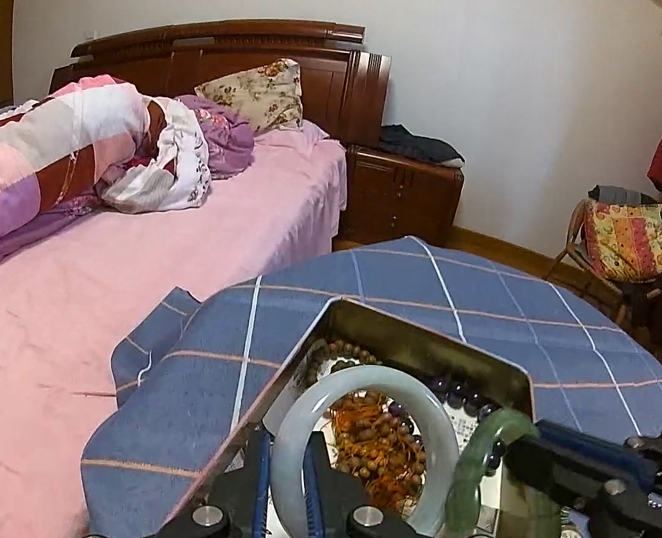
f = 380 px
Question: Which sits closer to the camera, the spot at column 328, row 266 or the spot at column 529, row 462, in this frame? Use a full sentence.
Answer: Checking the spot at column 328, row 266 against the spot at column 529, row 462, the one with less depth is the spot at column 529, row 462.

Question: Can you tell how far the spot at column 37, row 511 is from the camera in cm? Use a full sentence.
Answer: Relative to the camera, the spot at column 37, row 511 sits at a depth of 21.6 centimeters.

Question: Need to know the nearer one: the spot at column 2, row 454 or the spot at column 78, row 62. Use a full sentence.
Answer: Depth-wise, of the spot at column 2, row 454 and the spot at column 78, row 62, the nearer is the spot at column 2, row 454.

